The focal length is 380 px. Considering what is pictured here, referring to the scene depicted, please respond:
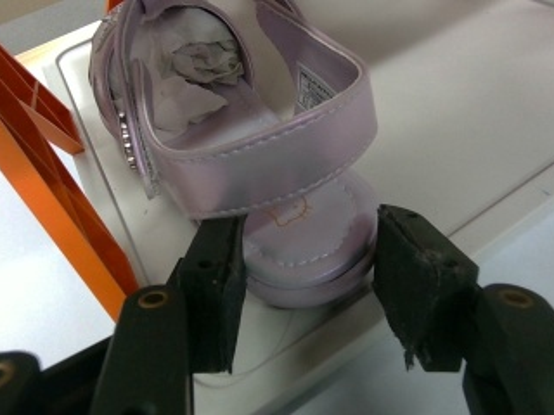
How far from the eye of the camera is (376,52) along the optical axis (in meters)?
0.190

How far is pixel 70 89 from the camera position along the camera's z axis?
22.0 cm

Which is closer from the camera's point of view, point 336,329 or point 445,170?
point 336,329

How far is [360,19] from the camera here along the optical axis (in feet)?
0.691

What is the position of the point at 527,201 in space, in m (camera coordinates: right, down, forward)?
(0.084, -0.002, 0.125)

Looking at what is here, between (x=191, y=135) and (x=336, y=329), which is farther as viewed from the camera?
(x=191, y=135)

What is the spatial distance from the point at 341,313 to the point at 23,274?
136mm

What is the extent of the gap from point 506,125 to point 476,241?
0.058 metres

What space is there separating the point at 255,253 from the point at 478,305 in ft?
0.173

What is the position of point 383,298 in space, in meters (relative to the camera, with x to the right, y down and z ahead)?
(0.026, 0.022, 0.091)

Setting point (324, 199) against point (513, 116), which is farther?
point (513, 116)

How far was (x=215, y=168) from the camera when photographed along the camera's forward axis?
0.253ft

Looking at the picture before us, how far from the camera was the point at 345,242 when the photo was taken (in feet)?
0.318

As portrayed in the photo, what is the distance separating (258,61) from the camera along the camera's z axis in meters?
0.205

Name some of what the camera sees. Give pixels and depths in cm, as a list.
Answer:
- lilac sandal (260, 163): 7.6 cm

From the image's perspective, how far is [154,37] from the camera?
13.8 cm

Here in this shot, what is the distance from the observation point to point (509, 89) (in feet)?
0.518

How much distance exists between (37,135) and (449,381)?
139 millimetres
